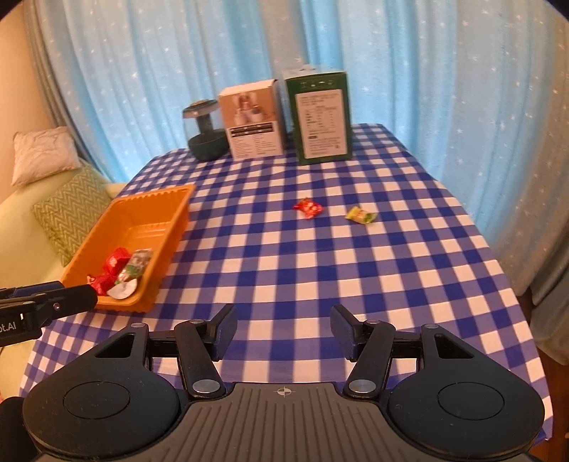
camera-to-spot at pixel (x=108, y=93) distance (cm): 94.4
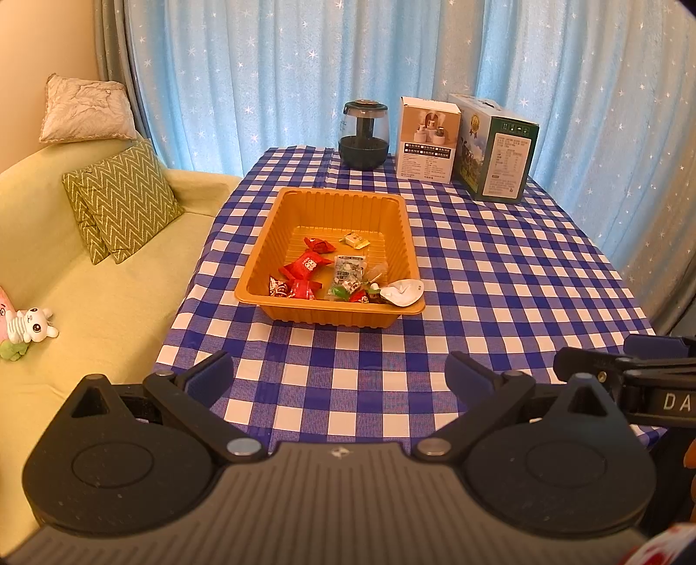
camera-to-spot at pixel (x=527, y=262) distance (cm): 52.5
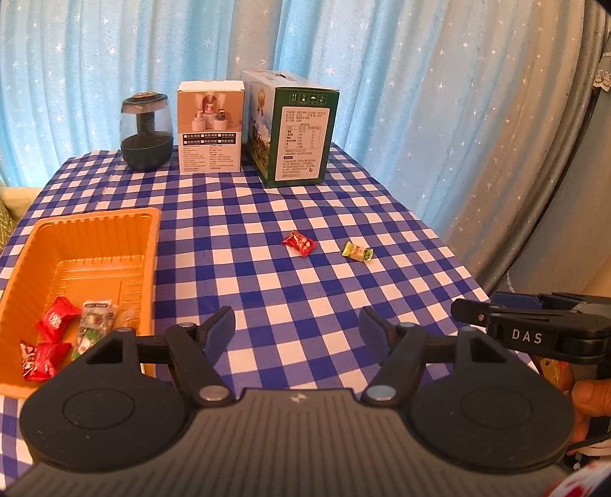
camera-to-spot at pixel (x=400, y=183) distance (cm): 97.0
